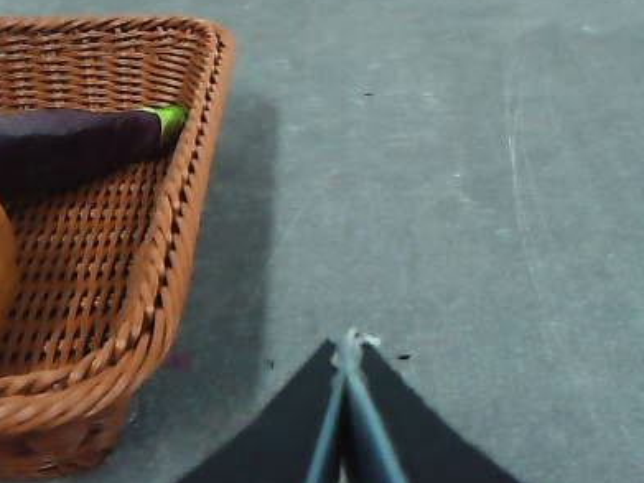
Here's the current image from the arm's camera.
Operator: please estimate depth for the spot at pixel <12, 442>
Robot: 0.234 metres
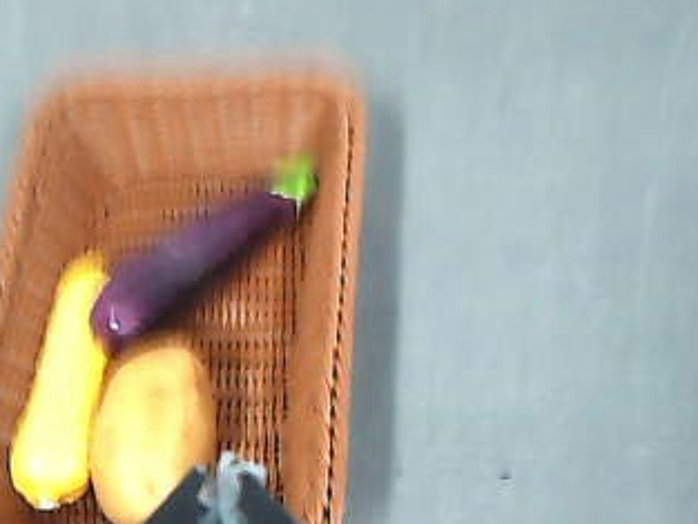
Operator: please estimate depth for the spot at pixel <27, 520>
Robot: 0.473 metres
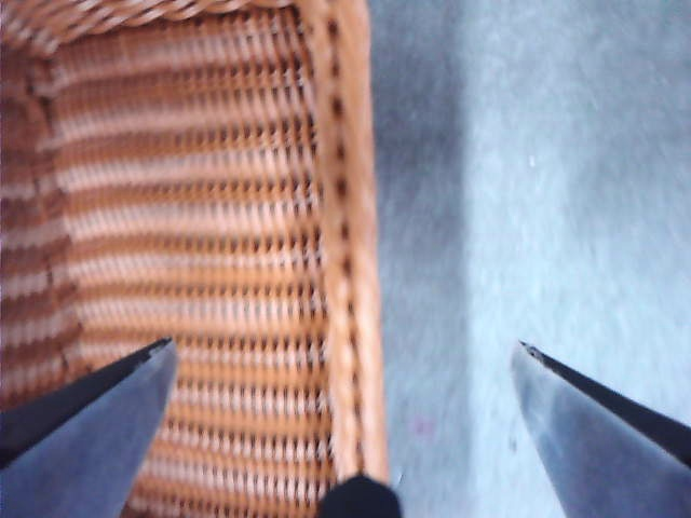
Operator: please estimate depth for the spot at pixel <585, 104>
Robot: 0.170 metres
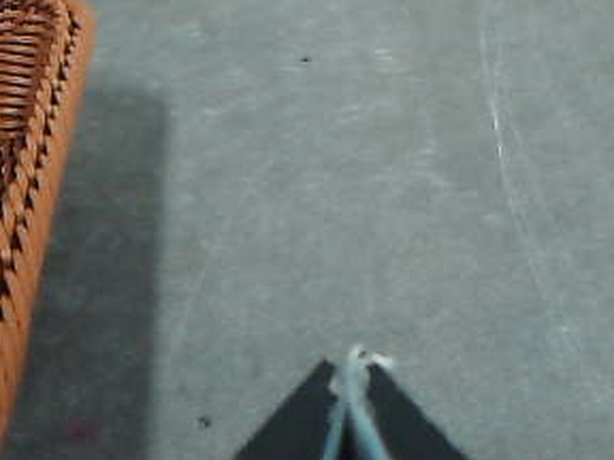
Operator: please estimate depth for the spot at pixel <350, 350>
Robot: 0.316 metres
